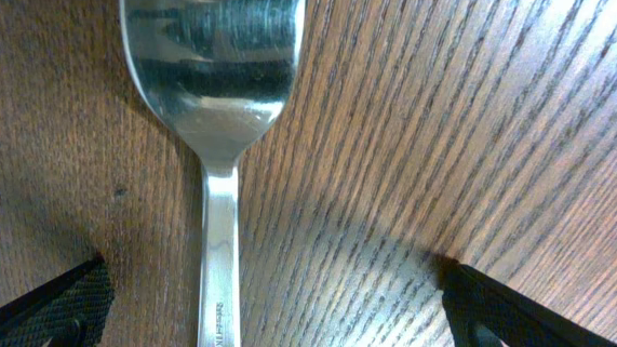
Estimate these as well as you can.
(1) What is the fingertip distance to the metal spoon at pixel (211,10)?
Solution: 0.070 m, roughly.
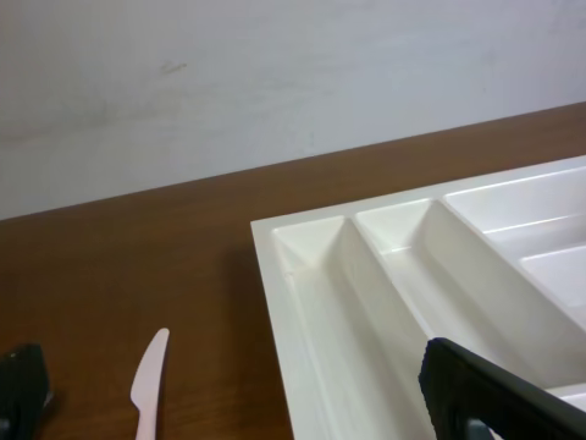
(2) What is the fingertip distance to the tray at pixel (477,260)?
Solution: 0.290 m, roughly.
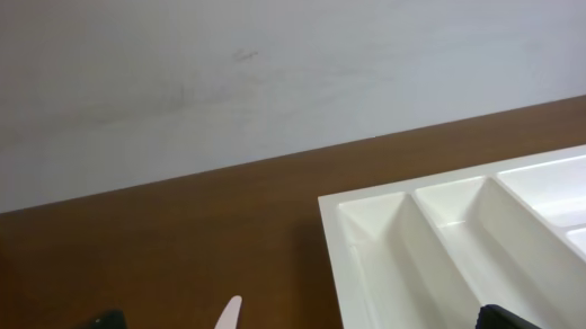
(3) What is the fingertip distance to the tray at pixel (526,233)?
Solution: 0.290 m, roughly.
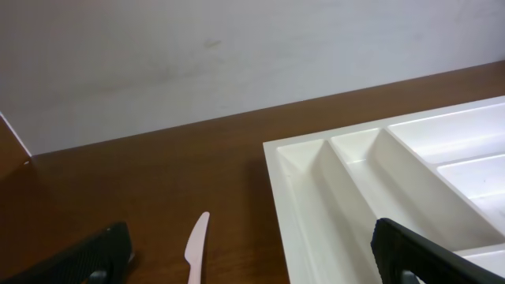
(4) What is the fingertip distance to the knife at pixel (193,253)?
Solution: 0.235 m, roughly.
